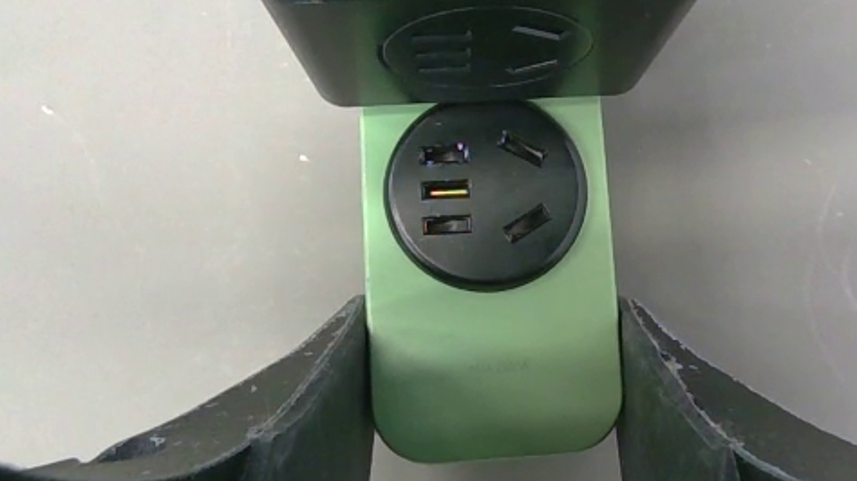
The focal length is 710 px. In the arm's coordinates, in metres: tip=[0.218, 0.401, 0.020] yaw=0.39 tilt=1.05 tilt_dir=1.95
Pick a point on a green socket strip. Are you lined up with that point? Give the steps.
Green socket strip: pixel (480, 375)
Spot straight below the gripper: (501, 319)
Gap right in the image ≈ -0.004 m
Gap up in the image ≈ -0.011 m
Image right, in the arm's axes = (cos(yaw), sin(yaw)) = (cos(0.39), sin(0.39)) = (0.925, 0.380)
Image up, in the arm's axes = (-sin(yaw), cos(yaw)) = (-0.380, 0.925)
Move = gap right · image right + gap up · image up = -0.004 · (0.925, 0.380) + (-0.011) · (-0.380, 0.925) = (0.000, -0.012) m
New position = tip + move = (0.218, 0.401) + (0.000, -0.012) = (0.218, 0.389) m
Distance to move = √(0.000² + (-0.012)²) = 0.012 m
Lined up (within 0.02 m)? 0.012 < 0.02, so yes
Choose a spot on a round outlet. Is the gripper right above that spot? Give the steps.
Round outlet: pixel (485, 179)
Spot straight below the gripper: (501, 319)
Gap right in the image ≈ -0.003 m
Gap up in the image ≈ 0.023 m
Image right, in the arm's axes = (cos(yaw), sin(yaw)) = (cos(0.39), sin(0.39)) = (0.925, 0.380)
Image up, in the arm's axes = (-sin(yaw), cos(yaw)) = (-0.380, 0.925)
Move = gap right · image right + gap up · image up = -0.003 · (0.925, 0.380) + 0.023 · (-0.380, 0.925) = (-0.012, 0.020) m
New position = tip + move = (0.218, 0.401) + (-0.012, 0.020) = (0.206, 0.421) m
Distance to move = √((-0.012)² + 0.020²) = 0.023 m
Lined up (within 0.02 m)? 0.023 ≥ 0.02, so no
